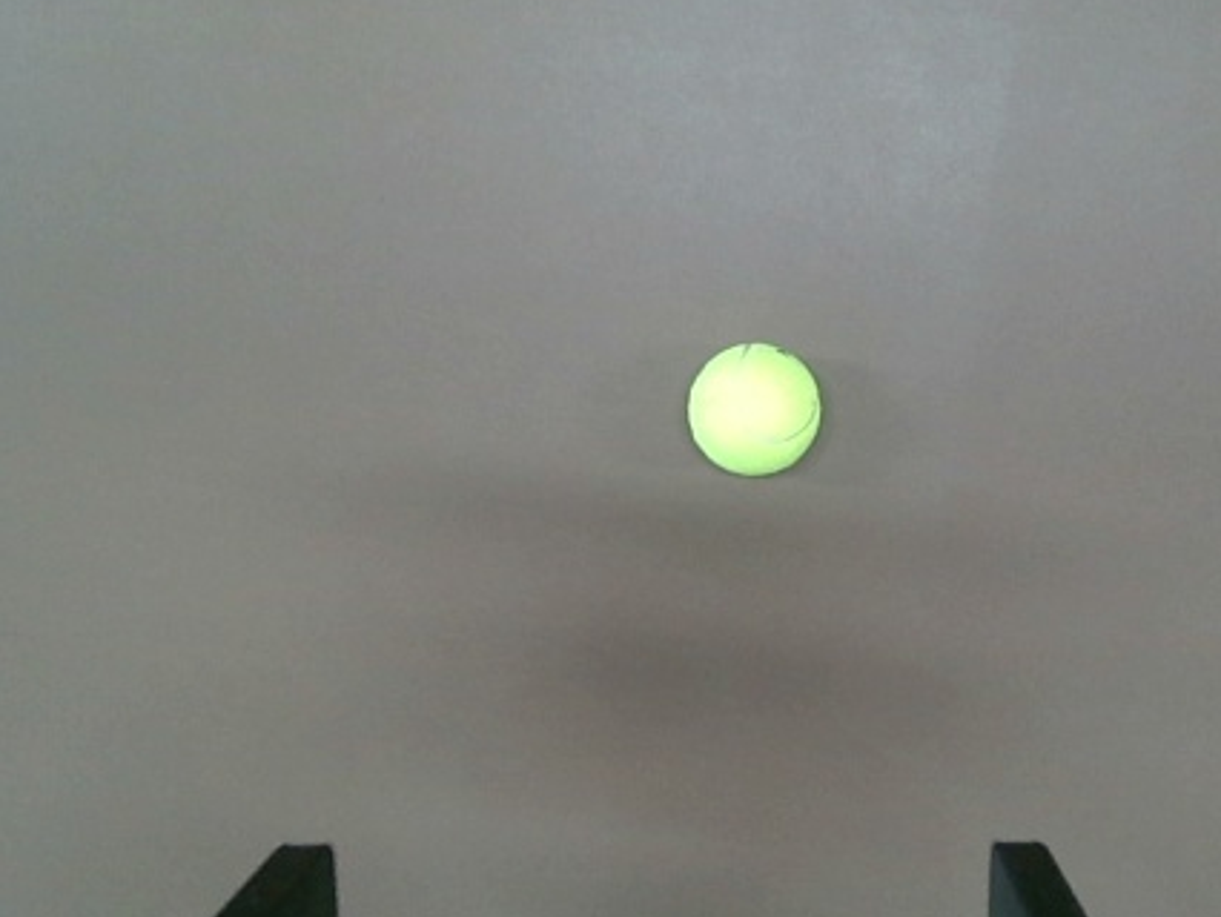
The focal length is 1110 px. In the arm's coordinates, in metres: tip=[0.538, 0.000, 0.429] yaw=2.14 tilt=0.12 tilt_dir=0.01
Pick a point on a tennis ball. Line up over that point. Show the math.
Tennis ball: pixel (758, 414)
Where the gripper would land: (768, 417)
Offset right in the image ≈ -0.005 m
Offset up in the image ≈ 0.002 m
Image right, in the arm's axes = (cos(yaw), sin(yaw)) = (cos(2.14), sin(2.14)) = (-0.539, 0.842)
Image up, in the arm's axes = (-sin(yaw), cos(yaw)) = (-0.842, -0.539)
Move = offset right · image right + offset up · image up = -0.005 · (-0.539, 0.842) + 0.002 · (-0.842, -0.539) = (0.001, -0.005) m
Goal = tip + move = (0.538, 0.000) + (0.001, -0.005) = (0.539, -0.005) m
Distance to move = √(0.001² + (-0.005)²) = 0.005 m
Lined up to begin with (within 0.02 m)? 0.005 < 0.02, so yes
